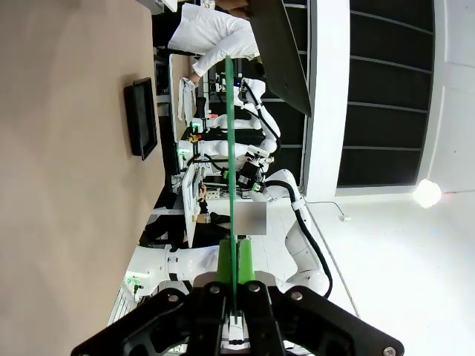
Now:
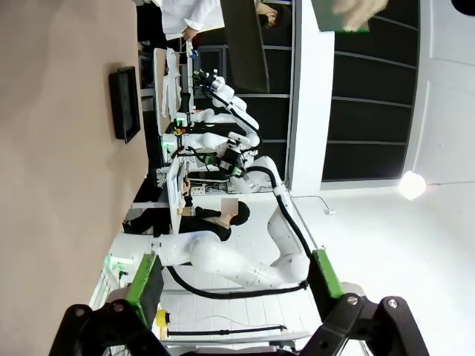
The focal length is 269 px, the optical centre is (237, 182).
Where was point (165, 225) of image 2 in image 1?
[180, 232]
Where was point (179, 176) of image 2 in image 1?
[194, 183]
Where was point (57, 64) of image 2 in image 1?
[67, 81]
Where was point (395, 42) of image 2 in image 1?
[411, 46]
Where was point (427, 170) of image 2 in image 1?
[442, 177]
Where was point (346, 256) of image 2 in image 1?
[361, 264]
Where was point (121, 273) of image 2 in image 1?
[136, 287]
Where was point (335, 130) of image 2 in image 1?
[350, 136]
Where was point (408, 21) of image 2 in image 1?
[423, 25]
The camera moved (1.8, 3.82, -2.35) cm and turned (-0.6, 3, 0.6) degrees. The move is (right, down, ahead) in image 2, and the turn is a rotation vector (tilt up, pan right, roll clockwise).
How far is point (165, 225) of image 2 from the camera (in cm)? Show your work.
Match in image 1: (180, 232)
Lens distortion: small
Without the rotation = (180, 232) rotated by (0.6, -3, -0.6) degrees = (166, 230)
Parallax in y = 230 - 225 = 5 px, too small to triangulate
Estimated depth ≈ 240.1 cm
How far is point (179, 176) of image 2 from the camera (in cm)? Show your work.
Match in image 1: (194, 183)
Lens distortion: small
Without the rotation = (194, 183) rotated by (0.6, -3, -0.6) degrees = (179, 181)
Parallax in y = 181 - 176 = 5 px, too small to triangulate
Estimated depth ≈ 233.5 cm
